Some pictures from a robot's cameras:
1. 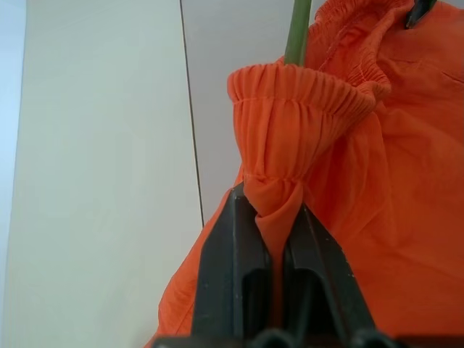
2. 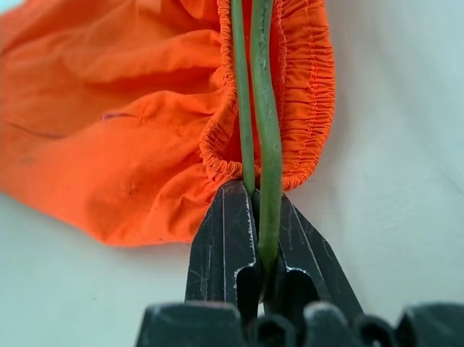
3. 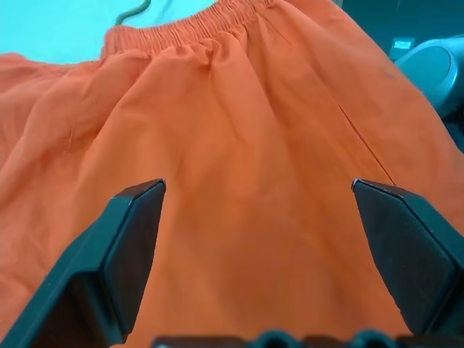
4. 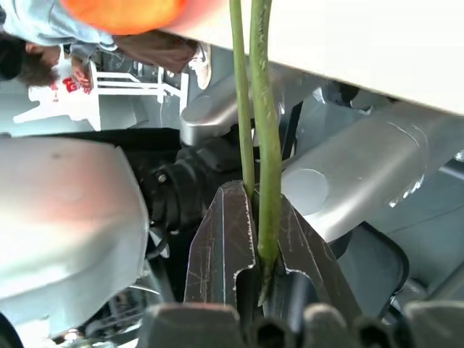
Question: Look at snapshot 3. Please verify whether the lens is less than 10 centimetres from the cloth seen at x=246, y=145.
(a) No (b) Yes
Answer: a

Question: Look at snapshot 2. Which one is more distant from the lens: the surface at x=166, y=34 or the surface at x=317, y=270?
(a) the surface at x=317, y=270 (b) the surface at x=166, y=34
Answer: b

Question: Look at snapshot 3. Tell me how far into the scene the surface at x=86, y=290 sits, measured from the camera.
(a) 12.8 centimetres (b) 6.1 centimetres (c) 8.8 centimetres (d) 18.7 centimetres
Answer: b

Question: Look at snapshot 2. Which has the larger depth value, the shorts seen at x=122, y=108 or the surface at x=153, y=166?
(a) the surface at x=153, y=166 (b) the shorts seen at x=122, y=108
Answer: b

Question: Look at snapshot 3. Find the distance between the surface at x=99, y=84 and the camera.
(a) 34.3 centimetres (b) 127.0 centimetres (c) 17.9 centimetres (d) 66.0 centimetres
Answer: c

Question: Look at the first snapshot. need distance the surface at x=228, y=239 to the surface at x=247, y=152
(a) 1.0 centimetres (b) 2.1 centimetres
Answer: b

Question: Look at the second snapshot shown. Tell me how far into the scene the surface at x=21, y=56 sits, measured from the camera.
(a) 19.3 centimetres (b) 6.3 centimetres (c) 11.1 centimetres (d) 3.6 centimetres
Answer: a

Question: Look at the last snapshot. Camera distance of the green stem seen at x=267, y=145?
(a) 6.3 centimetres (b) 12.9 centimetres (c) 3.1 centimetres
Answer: a

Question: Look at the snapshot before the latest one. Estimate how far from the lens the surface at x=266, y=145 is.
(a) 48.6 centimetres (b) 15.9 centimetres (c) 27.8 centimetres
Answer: b

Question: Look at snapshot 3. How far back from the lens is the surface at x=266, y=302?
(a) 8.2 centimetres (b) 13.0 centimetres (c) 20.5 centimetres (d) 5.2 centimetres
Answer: b

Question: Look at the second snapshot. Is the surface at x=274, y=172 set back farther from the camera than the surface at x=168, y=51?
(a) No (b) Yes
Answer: a

